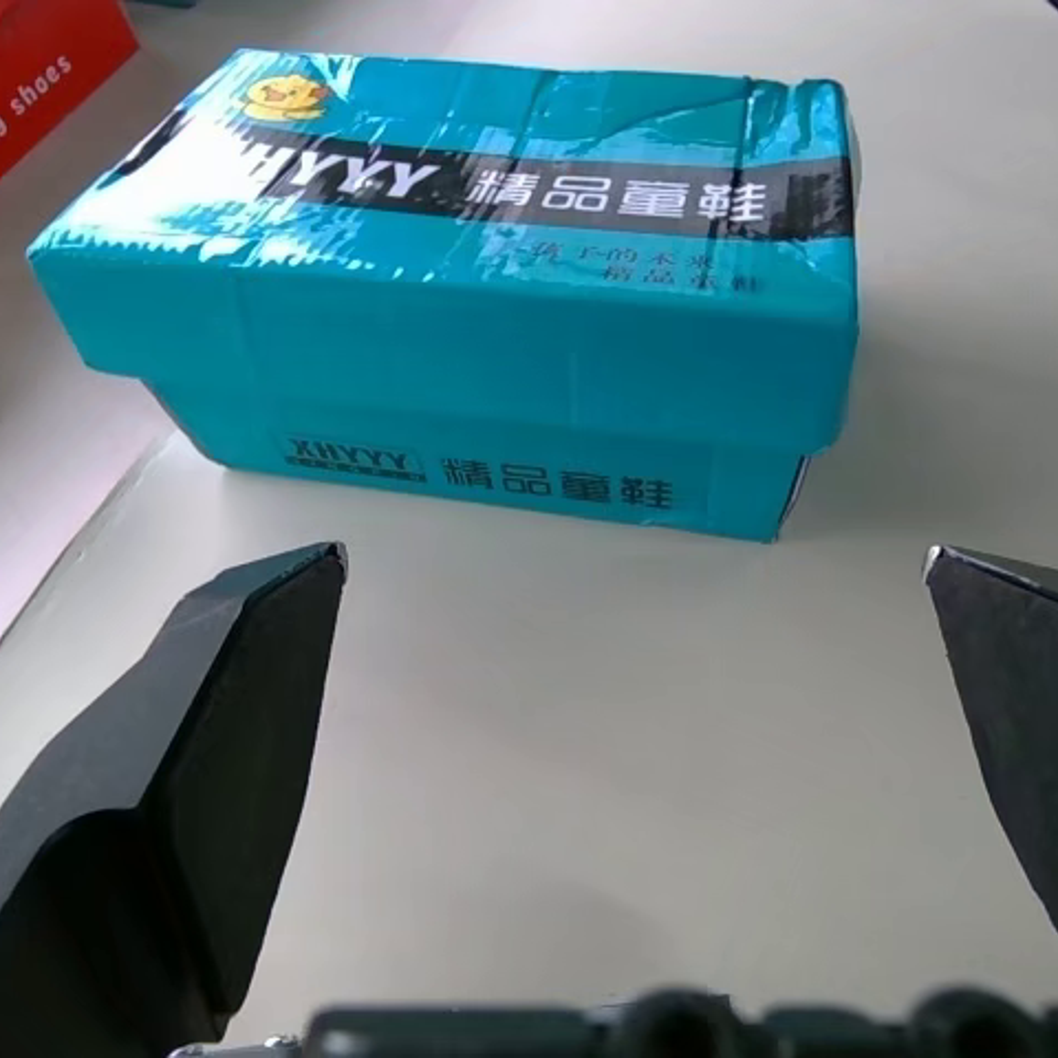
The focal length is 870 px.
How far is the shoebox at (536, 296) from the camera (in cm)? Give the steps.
True size ≈ 20.7 cm
Edge pixels: (30, 269), (858, 314)
Size in the image = √((858 − 30)² + (314 − 269)²) = 829 px
Depth = focal length × true size ÷ size in the image = 870 × 20.7 ÷ 829 = 21.7 cm
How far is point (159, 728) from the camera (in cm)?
6.4
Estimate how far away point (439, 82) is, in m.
0.25
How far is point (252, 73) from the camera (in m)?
0.26
